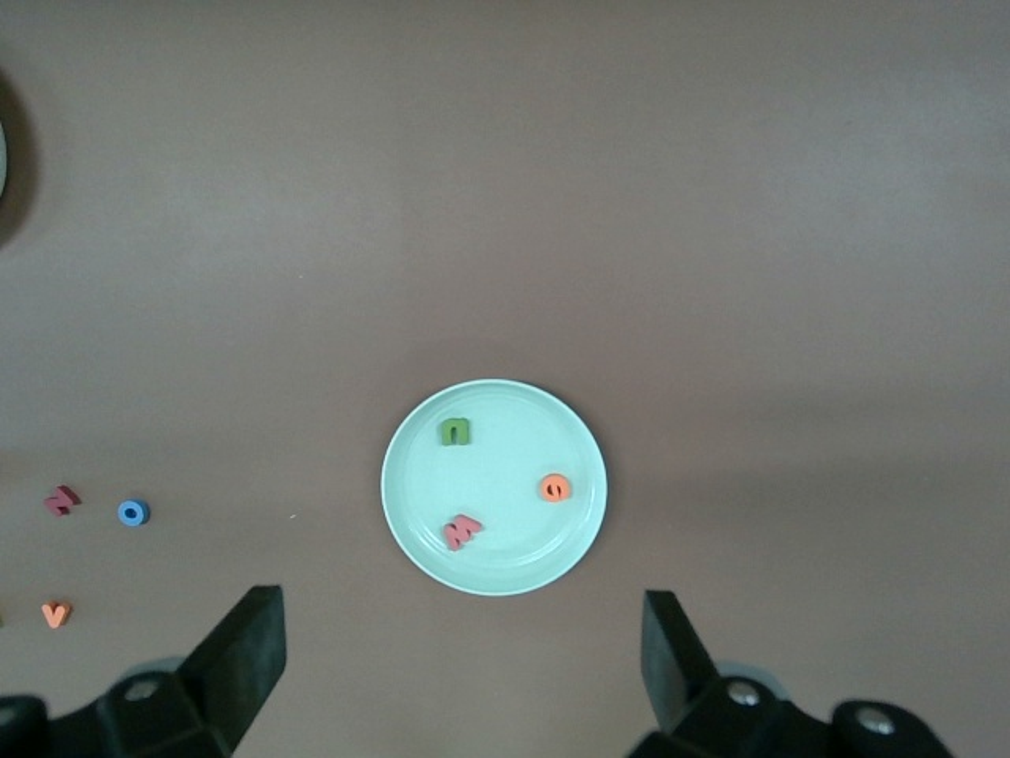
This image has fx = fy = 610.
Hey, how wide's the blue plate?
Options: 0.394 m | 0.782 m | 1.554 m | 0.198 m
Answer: 0.198 m
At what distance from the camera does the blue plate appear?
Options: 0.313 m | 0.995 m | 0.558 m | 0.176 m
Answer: 0.558 m
